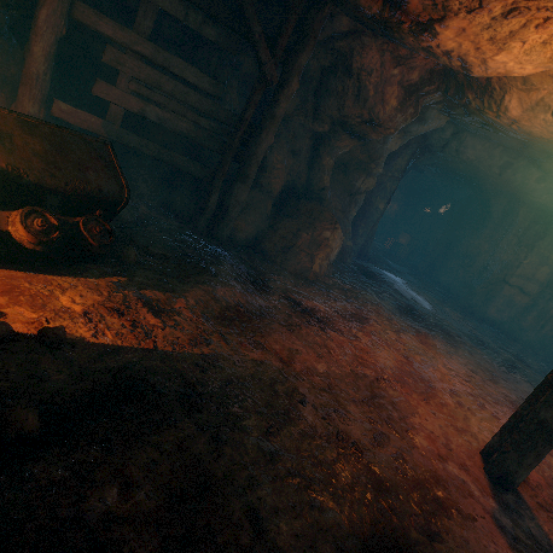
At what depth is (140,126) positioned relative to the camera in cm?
757

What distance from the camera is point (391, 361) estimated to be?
6001mm

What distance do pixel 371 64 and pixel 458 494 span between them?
24.3ft

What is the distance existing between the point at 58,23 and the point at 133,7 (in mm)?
2172

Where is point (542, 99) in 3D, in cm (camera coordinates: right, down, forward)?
(453, -299, 685)

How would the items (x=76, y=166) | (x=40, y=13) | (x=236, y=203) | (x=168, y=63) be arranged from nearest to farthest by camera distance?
(x=76, y=166) < (x=40, y=13) < (x=168, y=63) < (x=236, y=203)

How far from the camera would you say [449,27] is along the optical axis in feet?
17.0

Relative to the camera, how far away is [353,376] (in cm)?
498

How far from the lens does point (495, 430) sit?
18.0ft

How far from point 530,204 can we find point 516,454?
12689 mm

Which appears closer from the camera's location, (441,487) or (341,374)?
(441,487)

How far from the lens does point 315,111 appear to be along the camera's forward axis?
877cm

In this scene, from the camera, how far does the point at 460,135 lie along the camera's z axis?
12.7m

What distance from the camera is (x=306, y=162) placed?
9.49m

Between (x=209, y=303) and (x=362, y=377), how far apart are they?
223 centimetres

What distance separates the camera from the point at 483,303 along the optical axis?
14.6 metres

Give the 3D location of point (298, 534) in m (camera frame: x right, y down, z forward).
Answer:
(0.14, 1.65, 2.40)

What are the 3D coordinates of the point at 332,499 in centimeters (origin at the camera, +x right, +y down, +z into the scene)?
(42, 167, 283)

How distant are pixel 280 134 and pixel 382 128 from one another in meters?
2.22

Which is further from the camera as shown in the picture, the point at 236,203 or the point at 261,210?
the point at 261,210

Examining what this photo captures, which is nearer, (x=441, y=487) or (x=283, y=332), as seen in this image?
(x=441, y=487)

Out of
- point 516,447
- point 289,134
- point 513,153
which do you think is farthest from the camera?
point 513,153

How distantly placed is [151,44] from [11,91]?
2.41 meters
